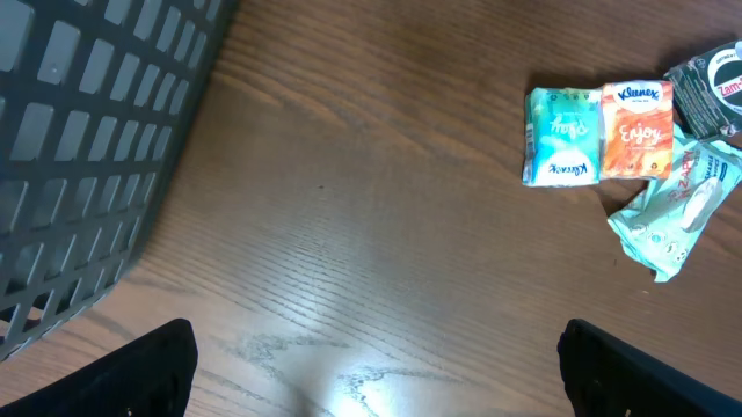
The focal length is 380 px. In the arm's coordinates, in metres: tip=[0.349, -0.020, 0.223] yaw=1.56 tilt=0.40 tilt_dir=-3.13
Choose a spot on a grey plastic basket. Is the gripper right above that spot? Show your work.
Grey plastic basket: pixel (107, 59)
Spot straight below the gripper: (375, 232)
Error right in the picture: about -0.132 m
Error up in the picture: about 0.102 m
Picture right, in the arm's axes = (cos(yaw), sin(yaw)) = (cos(1.56), sin(1.56)) = (0.011, 1.000)
Picture up, in the arm's axes = (-sin(yaw), cos(yaw)) = (-1.000, 0.011)
Move = error right * picture right + error up * picture up = -0.132 * (0.011, 1.000) + 0.102 * (-1.000, 0.011) = (-0.103, -0.131) m
Target = tip + move = (0.349, -0.020) + (-0.103, -0.131) = (0.246, -0.151) m
Distance to move = sqrt((-0.103)^2 + (-0.131)^2) = 0.167 m
Lined up (within 0.02 m)? 0.167 >= 0.02, so no
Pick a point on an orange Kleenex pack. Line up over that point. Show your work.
Orange Kleenex pack: pixel (634, 100)
Spot straight below the gripper: (375, 232)
Error right in the picture: about 0.194 m
Error up in the picture: about 0.106 m
Picture right, in the arm's axes = (cos(yaw), sin(yaw)) = (cos(1.56), sin(1.56)) = (0.011, 1.000)
Picture up, in the arm's axes = (-sin(yaw), cos(yaw)) = (-1.000, 0.011)
Move = error right * picture right + error up * picture up = 0.194 * (0.011, 1.000) + 0.106 * (-1.000, 0.011) = (-0.104, 0.195) m
Target = tip + move = (0.349, -0.020) + (-0.104, 0.195) = (0.245, 0.175) m
Distance to move = sqrt((-0.104)^2 + 0.195^2) = 0.221 m
Lined up to begin with (within 0.02 m)? 0.221 >= 0.02, so no
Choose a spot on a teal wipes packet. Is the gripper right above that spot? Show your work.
Teal wipes packet: pixel (562, 109)
Spot straight below the gripper: (375, 232)
Error right in the picture: about 0.140 m
Error up in the picture: about 0.099 m
Picture right, in the arm's axes = (cos(yaw), sin(yaw)) = (cos(1.56), sin(1.56)) = (0.011, 1.000)
Picture up, in the arm's axes = (-sin(yaw), cos(yaw)) = (-1.000, 0.011)
Move = error right * picture right + error up * picture up = 0.140 * (0.011, 1.000) + 0.099 * (-1.000, 0.011) = (-0.097, 0.141) m
Target = tip + move = (0.349, -0.020) + (-0.097, 0.141) = (0.252, 0.121) m
Distance to move = sqrt((-0.097)^2 + 0.141^2) = 0.171 m
Lined up (within 0.02 m)? 0.171 >= 0.02, so no
